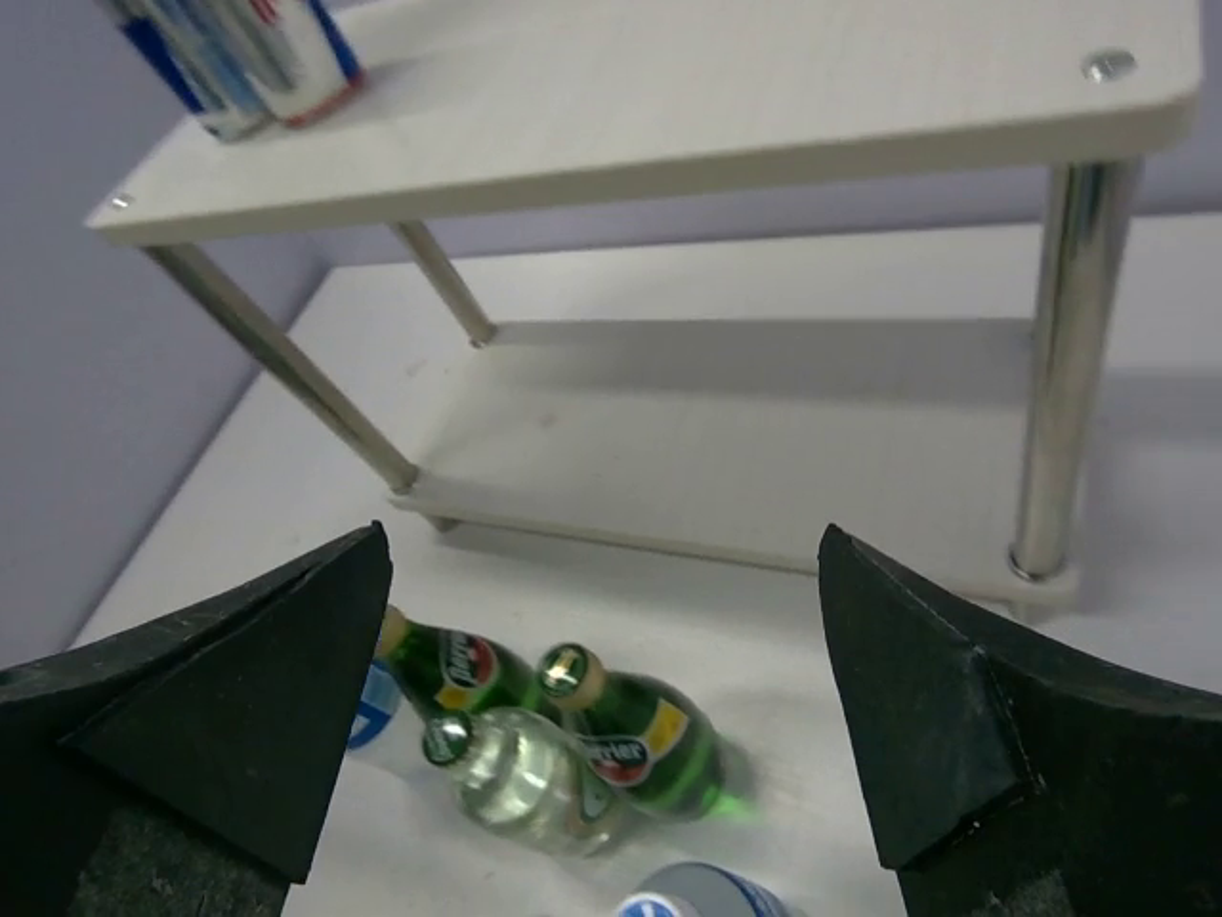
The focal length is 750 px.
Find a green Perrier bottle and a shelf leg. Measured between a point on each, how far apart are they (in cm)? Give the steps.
Green Perrier bottle: at (652, 744), depth: about 36.4 cm
Shelf leg: at (1093, 191), depth: about 21.0 cm
Gap across the image: about 24.6 cm
Depth gap = 36.4 - 21.0 = 15.4 cm
Straight-line distance = sqrt(gap across the image^2 + depth gap^2) = sqrt(24.6^2 + 15.4^2) = 29.0 cm
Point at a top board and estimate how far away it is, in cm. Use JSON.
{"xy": [499, 104], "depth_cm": 31.0}
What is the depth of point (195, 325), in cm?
85.3
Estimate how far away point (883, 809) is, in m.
0.109
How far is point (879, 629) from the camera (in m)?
0.112
